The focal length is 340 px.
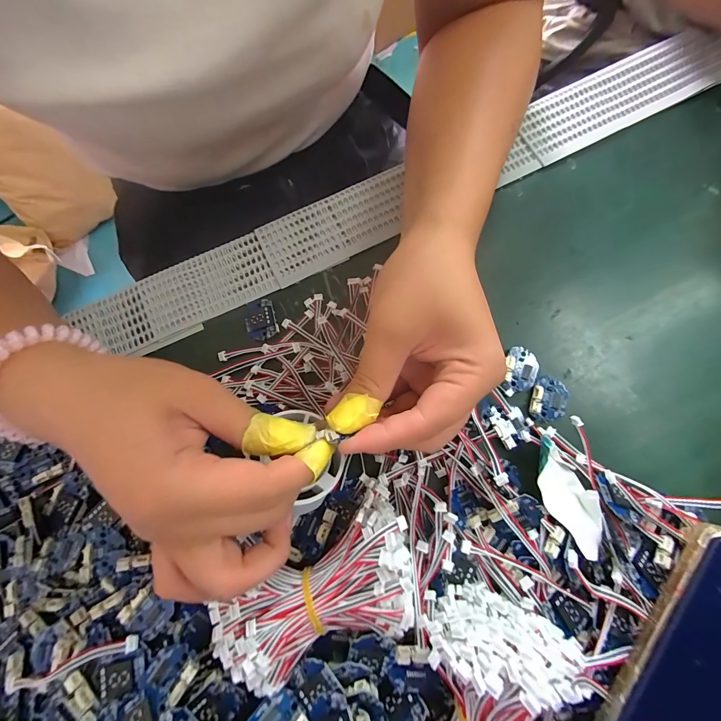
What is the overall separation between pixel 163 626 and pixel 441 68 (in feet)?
1.169

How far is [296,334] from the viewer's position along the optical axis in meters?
0.237

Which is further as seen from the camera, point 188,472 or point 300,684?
point 300,684

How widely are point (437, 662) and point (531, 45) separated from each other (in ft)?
1.153

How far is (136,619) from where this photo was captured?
0.586 feet

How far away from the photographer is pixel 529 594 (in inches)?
7.22

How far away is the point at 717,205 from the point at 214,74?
1.154ft

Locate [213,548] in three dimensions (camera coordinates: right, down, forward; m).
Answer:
(-0.062, 0.079, 0.143)

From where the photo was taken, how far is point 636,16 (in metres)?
0.407

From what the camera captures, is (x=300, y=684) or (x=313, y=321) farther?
(x=313, y=321)

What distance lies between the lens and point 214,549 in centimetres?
14.3

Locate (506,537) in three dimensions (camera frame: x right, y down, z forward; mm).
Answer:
(86, 104, 201)

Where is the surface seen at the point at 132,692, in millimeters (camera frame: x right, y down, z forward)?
(-110, 160, 165)

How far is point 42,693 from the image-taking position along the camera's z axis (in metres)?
0.184

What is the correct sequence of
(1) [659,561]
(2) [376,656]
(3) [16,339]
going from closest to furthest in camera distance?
(3) [16,339]
(2) [376,656]
(1) [659,561]

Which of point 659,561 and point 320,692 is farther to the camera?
point 659,561

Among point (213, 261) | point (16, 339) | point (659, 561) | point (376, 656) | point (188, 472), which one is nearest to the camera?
point (188, 472)

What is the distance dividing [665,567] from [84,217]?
1378mm

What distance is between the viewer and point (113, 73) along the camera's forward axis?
159 millimetres

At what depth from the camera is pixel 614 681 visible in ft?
0.565

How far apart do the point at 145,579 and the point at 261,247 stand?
0.724 ft

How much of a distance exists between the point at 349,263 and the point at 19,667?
302 mm

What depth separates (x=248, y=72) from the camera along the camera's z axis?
17.1cm
